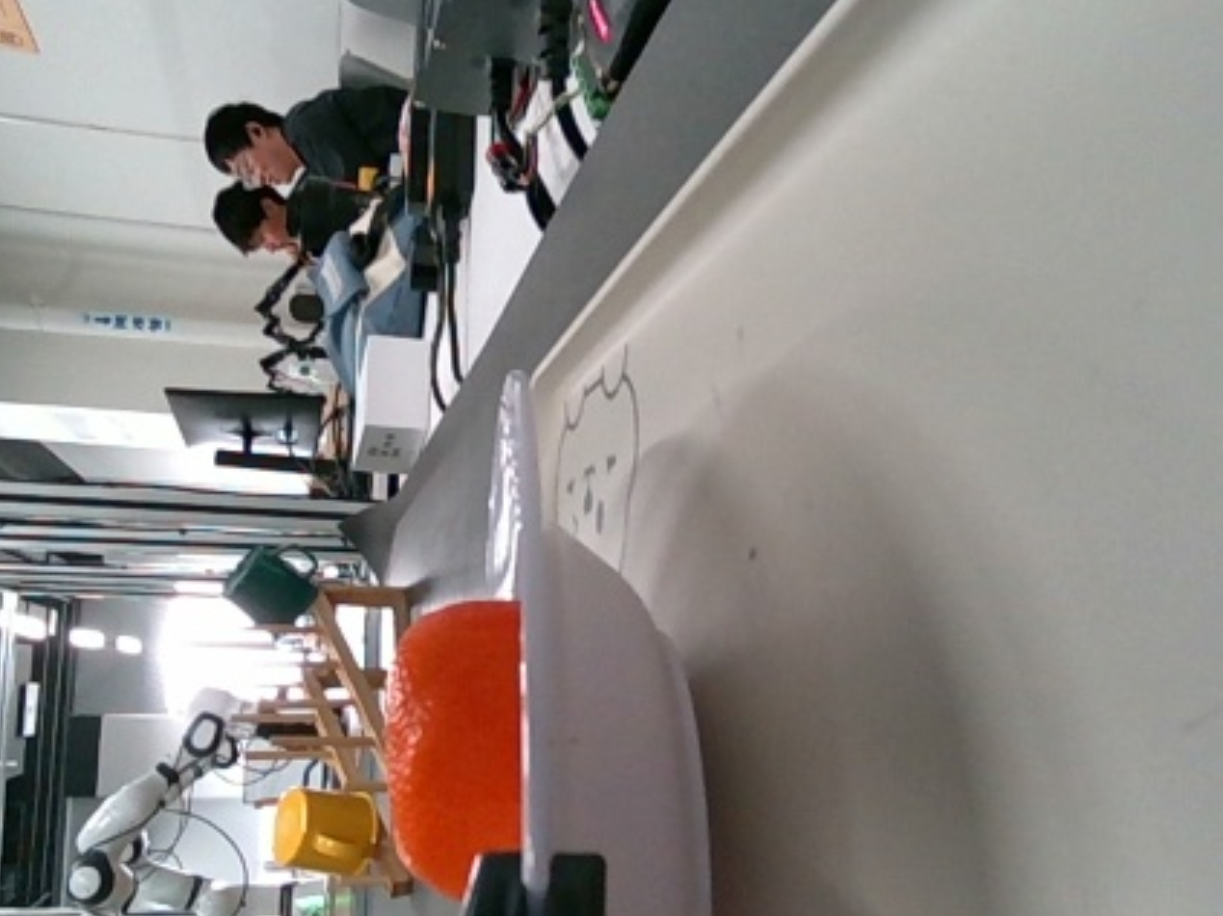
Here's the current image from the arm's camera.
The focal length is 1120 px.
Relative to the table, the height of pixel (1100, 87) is 0.00m.
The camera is 0.09m above the table.
